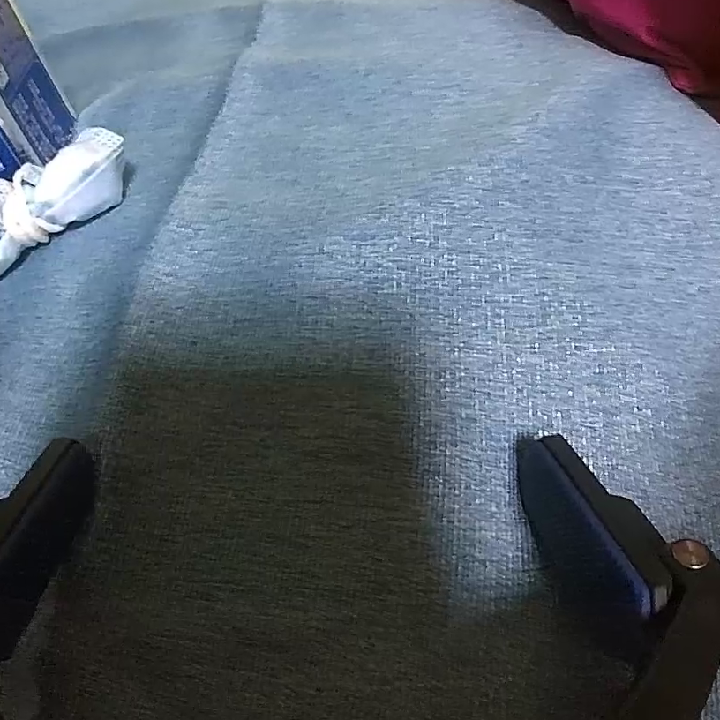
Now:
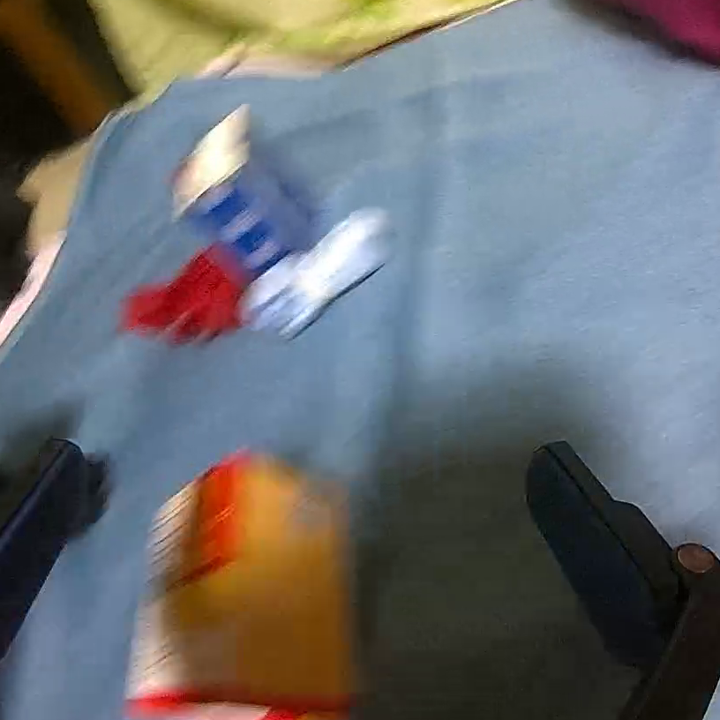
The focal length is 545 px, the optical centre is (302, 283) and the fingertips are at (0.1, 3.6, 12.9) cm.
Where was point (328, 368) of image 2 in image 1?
[26, 328]
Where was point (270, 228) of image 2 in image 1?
out of view
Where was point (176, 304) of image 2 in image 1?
out of view
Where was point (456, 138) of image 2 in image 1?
[269, 58]
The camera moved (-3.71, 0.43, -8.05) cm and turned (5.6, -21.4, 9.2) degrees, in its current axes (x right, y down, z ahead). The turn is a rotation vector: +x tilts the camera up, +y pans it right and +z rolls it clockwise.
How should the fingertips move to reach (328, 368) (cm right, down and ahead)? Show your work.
In image 1: (26, 328)
Lens distortion: too large to triangulate
Depth ≈ 25.2 cm
Right of the camera = (x - centre x) × depth / focal length = (328 - 302) × 25.2 / 545 = 1.2 cm
Down from the camera = (y - centre y) × depth / focal length = (368 - 283) × 25.2 / 545 = 3.9 cm
From the fingertips = (right, down, depth) - fingertips = (1.2, 3.9, 25.2) - (0.1, 3.6, 12.9) = (1.1, 0.3, 12.3) cm
Is that point where the fingertips would close? no
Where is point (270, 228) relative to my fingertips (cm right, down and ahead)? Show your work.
In image 1: out of view, so can't triangulate
Depth ≈ 30.4 cm
Right of the camera = (x - centre x) × depth / focal length = (270 - 302) × 30.4 / 545 = -1.8 cm
Down from the camera = (y - centre y) × depth / focal length = (228 - 283) × 30.4 / 545 = -3.1 cm
From the fingertips = (right, down, depth) - fingertips = (-1.8, -3.1, 30.4) - (0.1, 3.6, 12.9) = (-1.9, -6.7, 17.5) cm
Is that point where the fingertips would close? no
